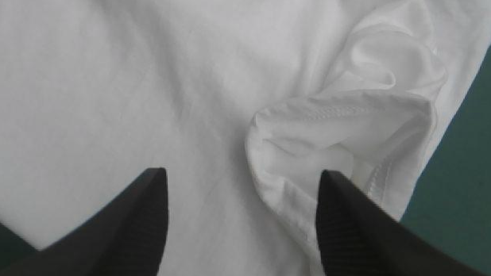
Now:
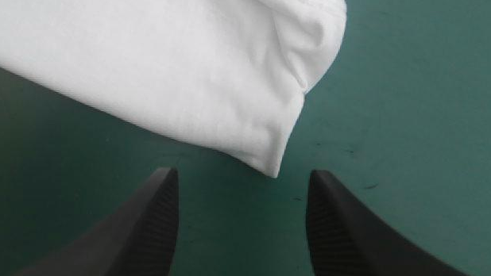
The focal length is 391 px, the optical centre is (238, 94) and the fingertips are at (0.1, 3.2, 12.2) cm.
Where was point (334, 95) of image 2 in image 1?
out of view
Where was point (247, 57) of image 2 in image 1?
out of view
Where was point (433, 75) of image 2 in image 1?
out of view
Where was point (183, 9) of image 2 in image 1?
[218, 216]
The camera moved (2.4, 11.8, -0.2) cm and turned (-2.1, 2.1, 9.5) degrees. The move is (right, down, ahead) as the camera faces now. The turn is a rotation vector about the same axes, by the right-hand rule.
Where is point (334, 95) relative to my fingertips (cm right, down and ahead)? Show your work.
Same point in image 1: out of view, so can't triangulate
Depth by eye ≈ 23.5 cm
Right of the camera = (x - centre x) * depth / focal length = (334 - 238) * 23.5 / 391 = 5.8 cm
Down from the camera = (y - centre y) * depth / focal length = (95 - 94) * 23.5 / 391 = 0.1 cm
From the fingertips = (right, down, depth) - fingertips = (5.8, 0.1, 23.5) - (0.1, 3.2, 12.2) = (5.7, -3.1, 11.3) cm
Between the fingers? no
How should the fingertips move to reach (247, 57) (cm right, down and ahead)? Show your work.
Same point in image 1: out of view, so can't triangulate
Depth by eye ≈ 23.3 cm
Right of the camera = (x - centre x) * depth / focal length = (247 - 238) * 23.3 / 391 = 0.5 cm
Down from the camera = (y - centre y) * depth / focal length = (57 - 94) * 23.3 / 391 = -2.2 cm
From the fingertips = (right, down, depth) - fingertips = (0.5, -2.2, 23.3) - (0.1, 3.2, 12.2) = (0.4, -5.4, 11.1) cm
Between the fingers? no
